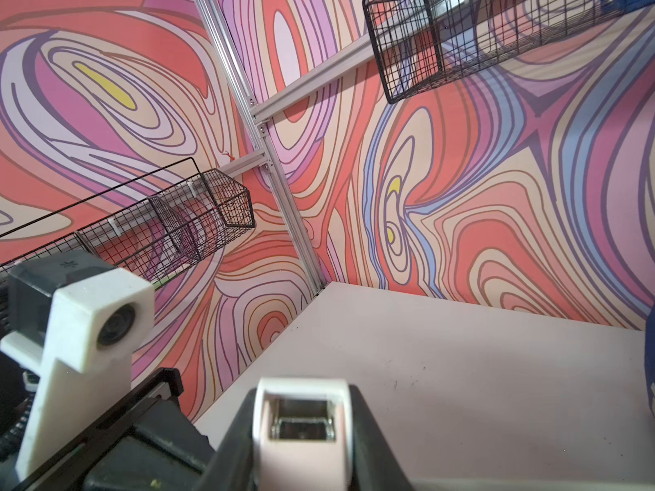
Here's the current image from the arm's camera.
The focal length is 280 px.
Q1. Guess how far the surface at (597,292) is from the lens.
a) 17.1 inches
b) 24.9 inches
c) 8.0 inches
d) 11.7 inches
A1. a

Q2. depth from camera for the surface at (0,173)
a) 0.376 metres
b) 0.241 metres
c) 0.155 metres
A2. a

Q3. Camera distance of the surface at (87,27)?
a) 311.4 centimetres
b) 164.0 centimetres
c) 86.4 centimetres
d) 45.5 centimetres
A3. d

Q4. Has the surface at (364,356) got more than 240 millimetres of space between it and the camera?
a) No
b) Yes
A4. b

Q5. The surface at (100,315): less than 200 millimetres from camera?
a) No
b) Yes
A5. b

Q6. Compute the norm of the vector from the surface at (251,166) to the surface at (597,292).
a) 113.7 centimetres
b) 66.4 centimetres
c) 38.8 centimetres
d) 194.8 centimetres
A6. b

